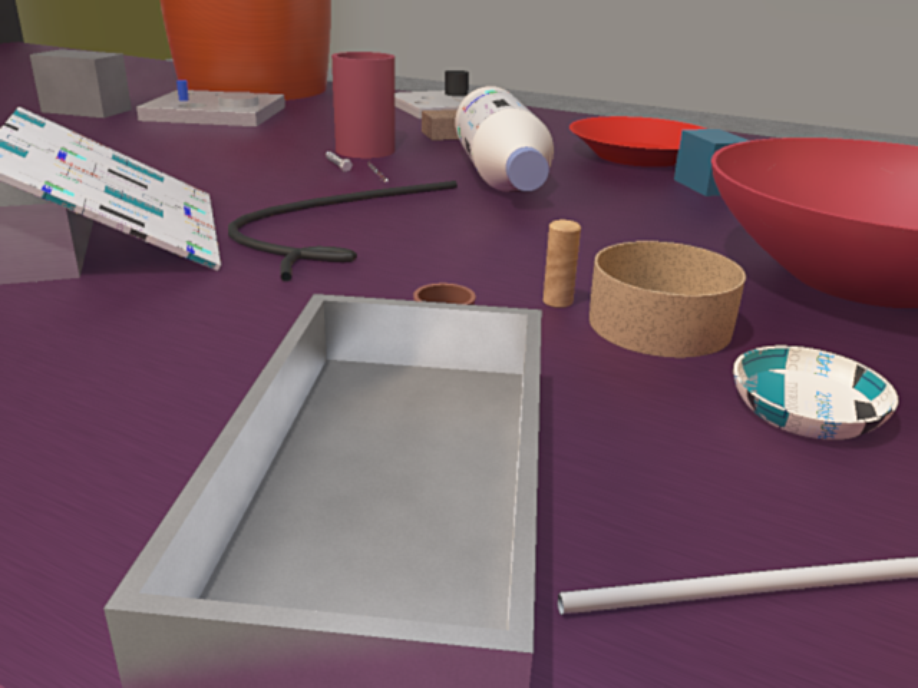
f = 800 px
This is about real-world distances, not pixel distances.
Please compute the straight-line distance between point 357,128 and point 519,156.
20.3 centimeters.

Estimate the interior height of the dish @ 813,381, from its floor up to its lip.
1.0 centimeters.

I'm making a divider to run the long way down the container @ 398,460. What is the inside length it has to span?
18.1 centimeters.

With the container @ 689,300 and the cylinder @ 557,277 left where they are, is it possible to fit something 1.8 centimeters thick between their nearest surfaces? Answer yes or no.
No.

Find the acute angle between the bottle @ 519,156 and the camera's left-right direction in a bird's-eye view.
82 degrees.

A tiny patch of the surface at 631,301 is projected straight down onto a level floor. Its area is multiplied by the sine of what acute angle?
0 degrees.

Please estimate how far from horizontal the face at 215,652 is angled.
90 degrees.

